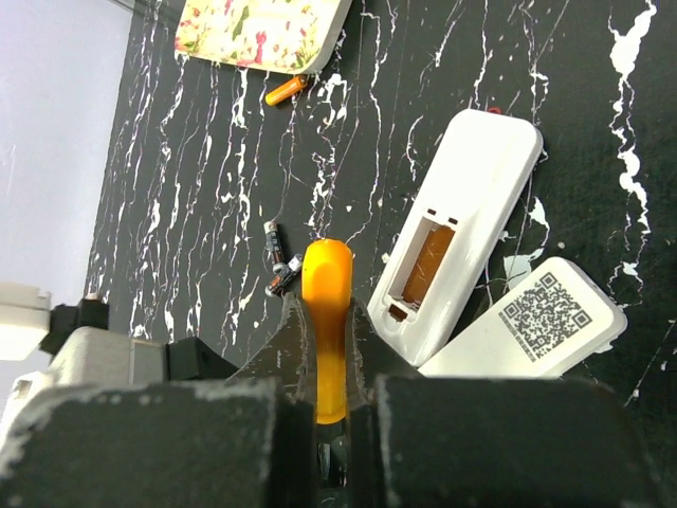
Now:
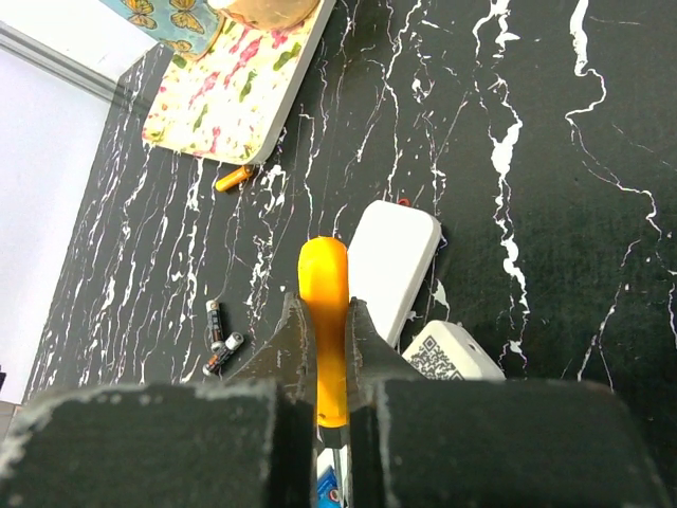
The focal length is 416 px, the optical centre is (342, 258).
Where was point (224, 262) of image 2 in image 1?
[280, 182]
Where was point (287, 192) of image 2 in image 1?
[349, 103]
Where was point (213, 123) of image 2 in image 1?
[256, 28]
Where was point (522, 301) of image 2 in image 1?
[641, 219]
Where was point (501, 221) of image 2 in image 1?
[620, 130]
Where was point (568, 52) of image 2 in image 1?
out of view
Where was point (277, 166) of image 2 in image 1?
[336, 75]
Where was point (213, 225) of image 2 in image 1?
[264, 143]
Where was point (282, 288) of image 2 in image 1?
[349, 208]
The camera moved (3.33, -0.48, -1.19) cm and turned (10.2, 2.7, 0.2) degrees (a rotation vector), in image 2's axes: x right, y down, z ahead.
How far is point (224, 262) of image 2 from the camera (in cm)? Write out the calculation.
Same point in image 1: (280, 182)
Lens distortion: small
Corrected for the turn = (280, 182) rotated by (-10.2, -2.7, -0.2) degrees = (261, 257)
Parallax in x = 261 − 224 = 37 px
Pixels from centre = 261 − 342 = -81 px
Depth = (focal length × move right − pixels from centre × move ahead) / parallax = (416 × 3.33 − (-81) × (-1.19)) / 37 = (1385.28 − 96.39) / 37 = 1288.89 / 37 = 34.8 cm
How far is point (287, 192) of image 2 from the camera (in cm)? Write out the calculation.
Same point in image 1: (349, 103)
Lens distortion: small
Corrected for the turn = (349, 103) rotated by (-10.2, -2.7, -0.2) degrees = (329, 183)
Parallax in x = 329 − 287 = 42 px
Pixels from centre = 329 − 342 = -13 px
Depth = (focal length × move right − pixels from centre × move ahead) / parallax = (416 × 3.33 − (-13) × (-1.19)) / 42 = (1385.28 − 15.47) / 42 = 1369.81 / 42 = 32.6 cm
